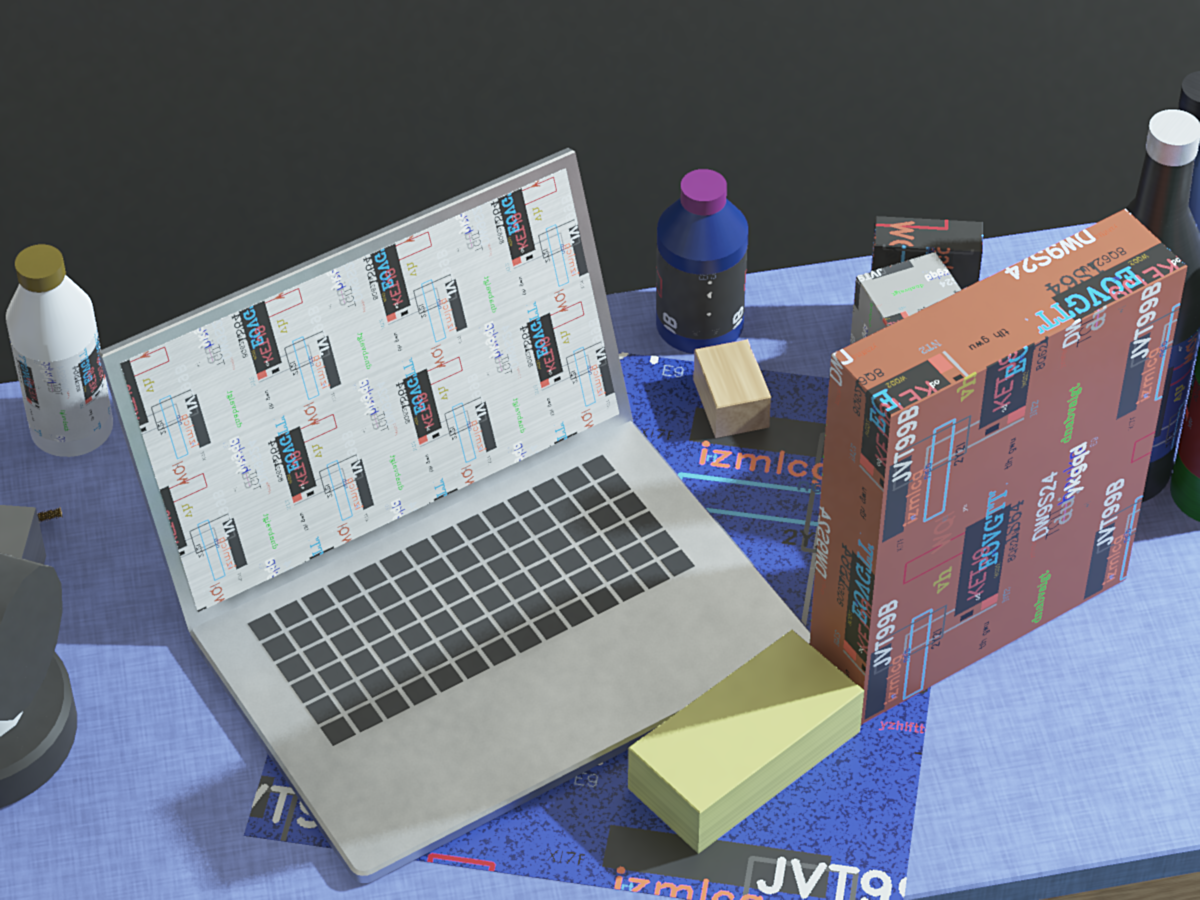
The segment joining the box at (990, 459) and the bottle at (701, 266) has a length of 0.3 meters.
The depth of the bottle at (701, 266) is 2.1 meters.
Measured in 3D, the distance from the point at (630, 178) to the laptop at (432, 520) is 0.6 meters.
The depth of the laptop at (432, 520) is 2.0 meters.
